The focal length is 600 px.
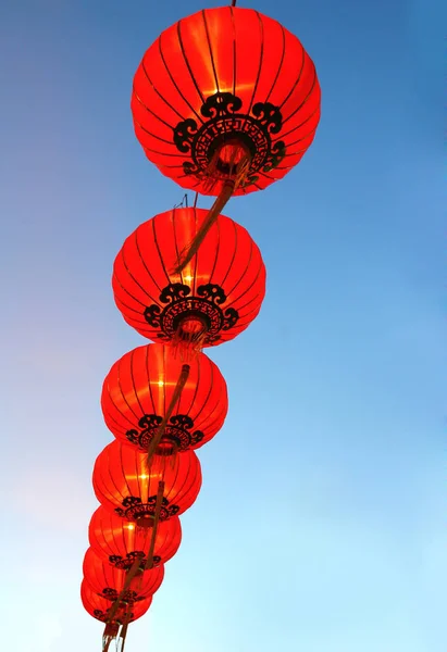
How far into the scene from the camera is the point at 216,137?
284cm

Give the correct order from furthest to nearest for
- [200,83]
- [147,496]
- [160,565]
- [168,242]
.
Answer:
1. [160,565]
2. [147,496]
3. [168,242]
4. [200,83]

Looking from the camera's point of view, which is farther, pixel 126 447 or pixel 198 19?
pixel 126 447

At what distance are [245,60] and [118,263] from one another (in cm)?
132

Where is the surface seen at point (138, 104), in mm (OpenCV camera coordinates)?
(-408, -1064, 2896)

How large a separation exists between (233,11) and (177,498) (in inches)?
122

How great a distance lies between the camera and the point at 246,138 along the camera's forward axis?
2854 millimetres

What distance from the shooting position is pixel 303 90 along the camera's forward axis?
2824 mm

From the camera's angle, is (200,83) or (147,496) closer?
(200,83)

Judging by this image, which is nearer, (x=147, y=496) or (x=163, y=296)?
(x=163, y=296)

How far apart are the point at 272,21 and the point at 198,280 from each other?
132cm

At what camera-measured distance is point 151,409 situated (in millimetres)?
3732

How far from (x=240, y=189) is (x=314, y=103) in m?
0.59

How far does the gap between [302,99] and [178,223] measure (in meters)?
0.92

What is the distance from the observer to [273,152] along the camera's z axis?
9.82 ft

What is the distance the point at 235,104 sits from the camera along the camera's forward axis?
2727mm

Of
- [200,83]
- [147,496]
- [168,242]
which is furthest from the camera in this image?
[147,496]

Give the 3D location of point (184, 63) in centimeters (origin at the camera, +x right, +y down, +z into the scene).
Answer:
(-17, -117, 268)

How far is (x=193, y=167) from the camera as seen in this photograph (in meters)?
3.04

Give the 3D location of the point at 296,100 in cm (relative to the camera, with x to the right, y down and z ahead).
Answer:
(34, -106, 282)

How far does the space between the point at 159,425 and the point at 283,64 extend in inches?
86.1

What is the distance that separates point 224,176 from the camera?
304 centimetres

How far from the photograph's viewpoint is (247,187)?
3.30 m
